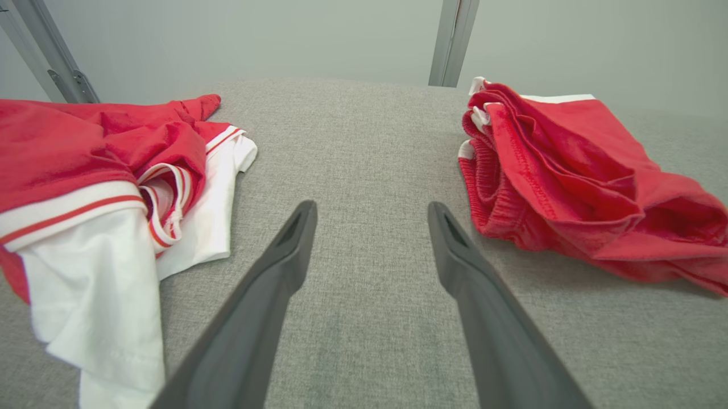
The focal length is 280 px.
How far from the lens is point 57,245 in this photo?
4.86 inches

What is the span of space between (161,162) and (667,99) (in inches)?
41.41

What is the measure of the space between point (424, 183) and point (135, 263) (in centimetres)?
19.0

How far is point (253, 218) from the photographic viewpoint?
193mm

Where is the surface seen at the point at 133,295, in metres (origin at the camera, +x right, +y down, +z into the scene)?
(-0.111, 0.049, 0.130)

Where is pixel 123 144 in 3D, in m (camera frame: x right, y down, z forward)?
(-0.170, -0.036, 0.191)

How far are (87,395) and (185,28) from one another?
31.14 inches

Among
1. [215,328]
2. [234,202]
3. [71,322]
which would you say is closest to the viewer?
[215,328]

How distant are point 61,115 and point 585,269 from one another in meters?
0.344

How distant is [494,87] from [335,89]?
0.714ft

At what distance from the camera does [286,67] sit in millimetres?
697

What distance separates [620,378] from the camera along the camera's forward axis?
13.2 centimetres

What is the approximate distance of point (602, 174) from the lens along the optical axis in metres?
0.146

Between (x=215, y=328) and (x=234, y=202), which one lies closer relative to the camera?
(x=215, y=328)

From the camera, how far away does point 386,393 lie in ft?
0.419

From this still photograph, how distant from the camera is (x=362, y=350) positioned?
13.9cm

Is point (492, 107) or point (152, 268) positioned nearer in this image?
point (152, 268)

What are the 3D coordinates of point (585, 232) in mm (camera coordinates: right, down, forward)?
(102, 17, 124)

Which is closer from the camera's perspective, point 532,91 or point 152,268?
point 152,268

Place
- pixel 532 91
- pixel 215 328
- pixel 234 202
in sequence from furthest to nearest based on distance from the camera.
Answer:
pixel 532 91, pixel 234 202, pixel 215 328

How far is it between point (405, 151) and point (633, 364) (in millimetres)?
202

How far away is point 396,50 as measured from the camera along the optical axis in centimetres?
65.1

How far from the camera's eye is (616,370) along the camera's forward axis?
0.442ft
